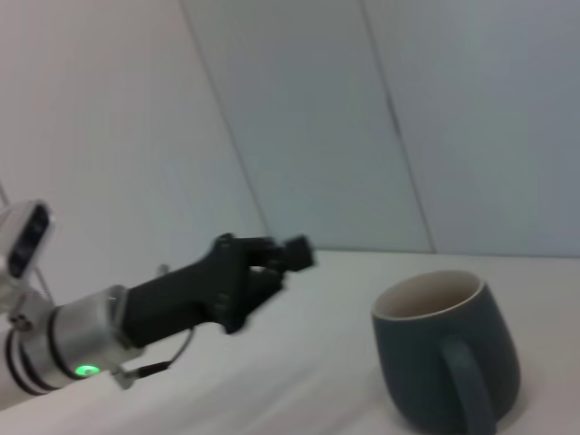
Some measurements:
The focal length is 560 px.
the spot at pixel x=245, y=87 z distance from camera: 34.3 inches
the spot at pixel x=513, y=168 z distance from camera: 22.6 inches
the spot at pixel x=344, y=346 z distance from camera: 21.7 inches
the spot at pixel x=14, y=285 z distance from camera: 15.3 inches
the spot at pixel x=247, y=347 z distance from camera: 24.9 inches
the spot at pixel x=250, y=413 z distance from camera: 19.2 inches
